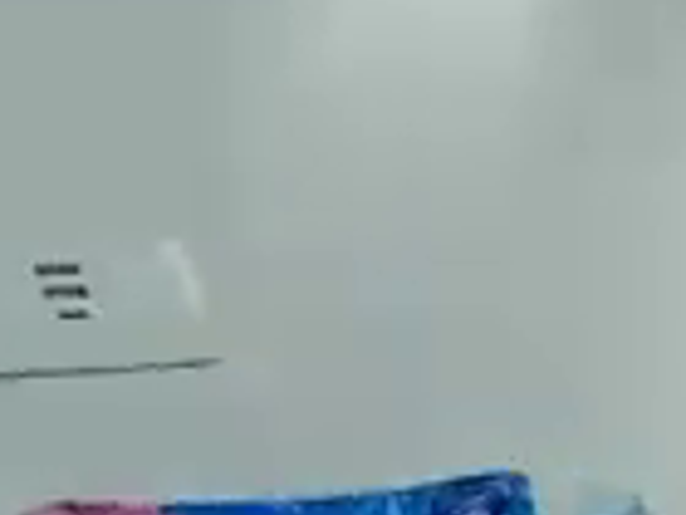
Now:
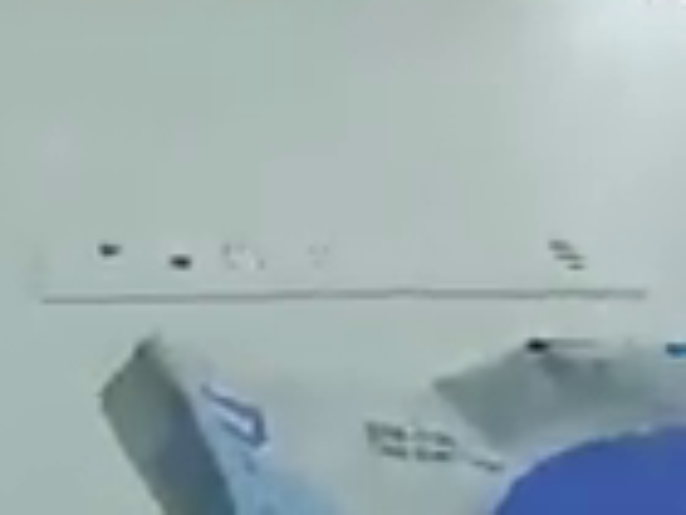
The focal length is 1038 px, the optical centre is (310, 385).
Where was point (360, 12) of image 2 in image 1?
out of view
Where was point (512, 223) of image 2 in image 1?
out of view
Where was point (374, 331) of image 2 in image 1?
out of view
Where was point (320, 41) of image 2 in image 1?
out of view
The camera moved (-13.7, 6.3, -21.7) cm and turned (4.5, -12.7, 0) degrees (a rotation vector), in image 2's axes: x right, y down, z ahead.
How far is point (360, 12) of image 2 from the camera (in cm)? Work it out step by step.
Same point in image 1: out of view, so can't triangulate
Estimated depth ≈ 79.5 cm
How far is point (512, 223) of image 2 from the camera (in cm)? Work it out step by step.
Same point in image 1: out of view, so can't triangulate
Estimated depth ≈ 53.3 cm
